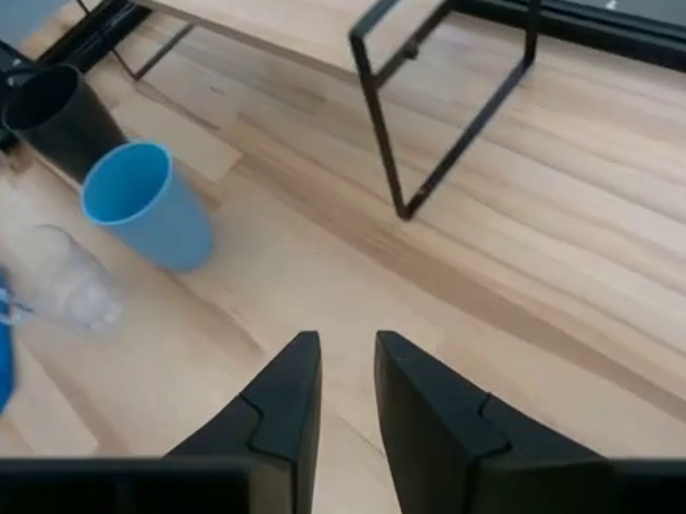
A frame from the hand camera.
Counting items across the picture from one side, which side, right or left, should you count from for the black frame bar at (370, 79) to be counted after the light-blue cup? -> left
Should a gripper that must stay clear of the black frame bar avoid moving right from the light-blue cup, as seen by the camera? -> yes
